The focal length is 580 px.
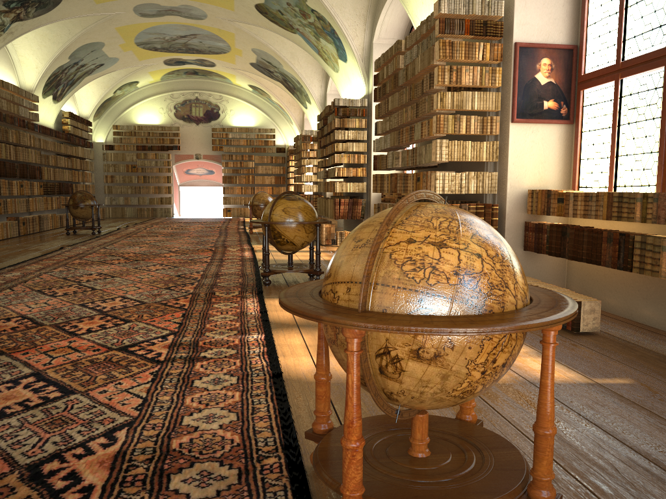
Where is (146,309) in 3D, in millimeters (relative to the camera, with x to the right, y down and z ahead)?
(-2221, 580, 6873)

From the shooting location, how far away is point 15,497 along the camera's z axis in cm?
265

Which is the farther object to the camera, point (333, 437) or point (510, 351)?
point (333, 437)

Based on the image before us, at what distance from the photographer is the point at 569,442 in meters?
3.33

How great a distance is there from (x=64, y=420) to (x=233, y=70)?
2653cm

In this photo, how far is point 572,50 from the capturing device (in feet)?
24.5

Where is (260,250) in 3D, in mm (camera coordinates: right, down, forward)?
(-1765, -257, 14035)

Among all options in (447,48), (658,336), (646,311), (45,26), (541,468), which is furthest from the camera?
(45,26)

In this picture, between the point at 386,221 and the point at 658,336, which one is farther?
the point at 658,336

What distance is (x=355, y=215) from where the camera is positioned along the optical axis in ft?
50.1

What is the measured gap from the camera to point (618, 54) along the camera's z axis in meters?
6.56

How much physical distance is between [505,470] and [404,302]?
0.95 metres

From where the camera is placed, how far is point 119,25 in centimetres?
2037

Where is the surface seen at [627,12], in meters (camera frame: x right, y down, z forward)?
(3.32, -2.81, 6.51)

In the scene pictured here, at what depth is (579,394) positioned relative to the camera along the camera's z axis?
13.5 ft

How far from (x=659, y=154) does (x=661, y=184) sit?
314 mm

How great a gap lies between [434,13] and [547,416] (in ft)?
20.8

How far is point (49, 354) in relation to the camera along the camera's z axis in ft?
16.3

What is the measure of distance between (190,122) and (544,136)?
26.7 meters

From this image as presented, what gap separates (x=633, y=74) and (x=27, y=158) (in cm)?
1937

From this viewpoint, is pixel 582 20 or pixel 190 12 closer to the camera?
pixel 582 20

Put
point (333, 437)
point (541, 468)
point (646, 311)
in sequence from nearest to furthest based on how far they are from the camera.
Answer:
point (541, 468), point (333, 437), point (646, 311)

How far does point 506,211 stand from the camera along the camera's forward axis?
7.59 meters
